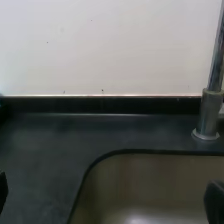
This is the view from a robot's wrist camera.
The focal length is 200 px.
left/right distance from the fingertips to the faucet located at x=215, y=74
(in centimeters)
Right 18.3 centimeters
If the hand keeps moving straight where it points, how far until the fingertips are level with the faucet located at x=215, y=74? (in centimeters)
27.1 centimeters
